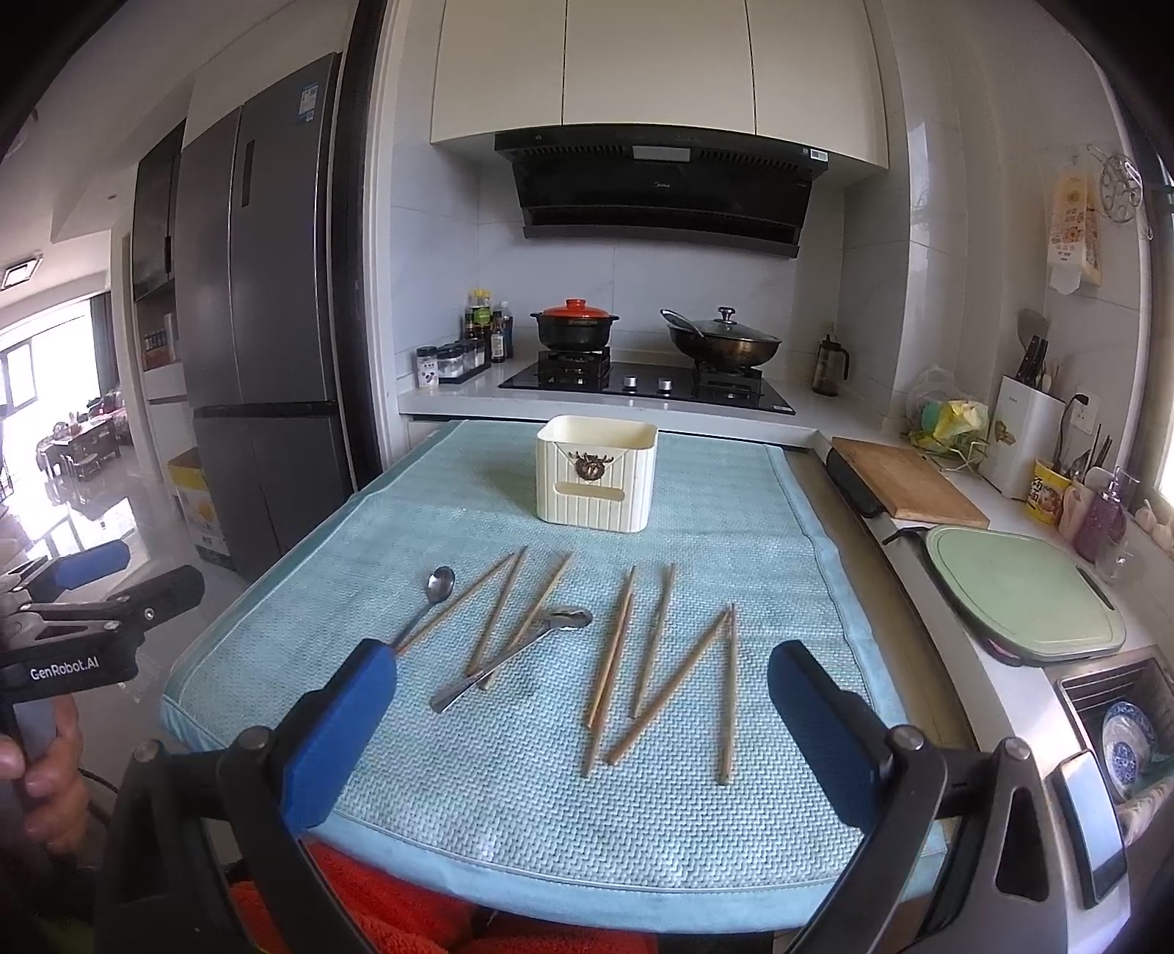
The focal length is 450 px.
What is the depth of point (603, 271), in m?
1.382
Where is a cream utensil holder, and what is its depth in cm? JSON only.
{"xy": [596, 465], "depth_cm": 59.8}
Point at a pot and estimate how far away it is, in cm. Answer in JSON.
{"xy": [727, 346], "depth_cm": 105.8}
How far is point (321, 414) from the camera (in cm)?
108.9
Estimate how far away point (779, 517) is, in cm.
69.1
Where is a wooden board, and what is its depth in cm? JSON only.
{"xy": [910, 488], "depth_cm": 60.8}
